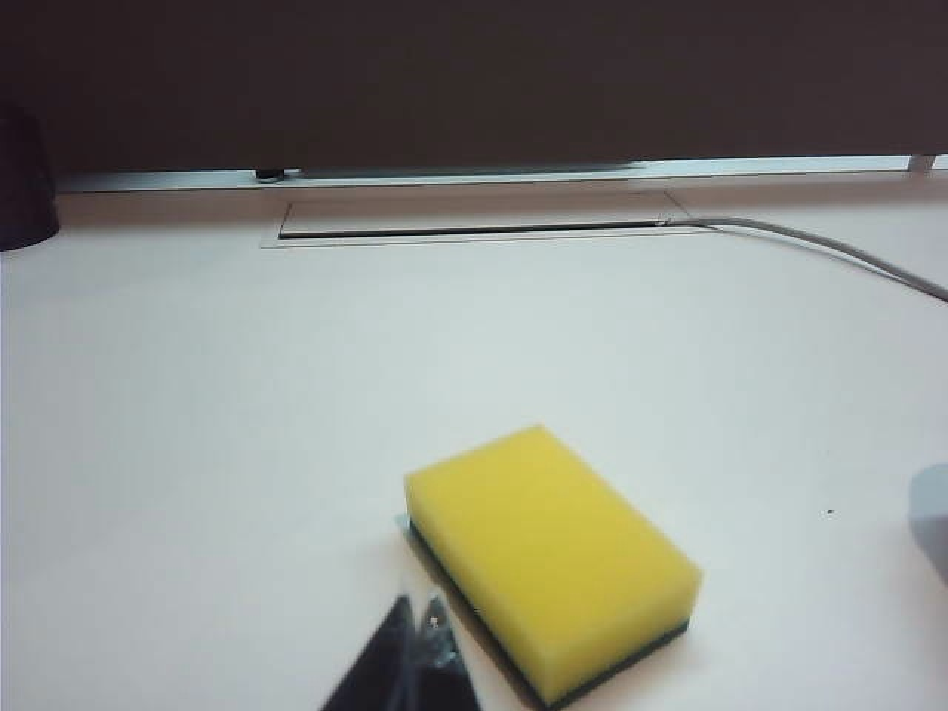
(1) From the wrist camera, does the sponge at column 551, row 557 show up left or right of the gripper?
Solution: Right
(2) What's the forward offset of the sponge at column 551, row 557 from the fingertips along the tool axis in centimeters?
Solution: 11.8 centimeters
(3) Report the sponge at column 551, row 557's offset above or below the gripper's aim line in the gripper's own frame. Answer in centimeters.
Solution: Down 10.7 centimeters
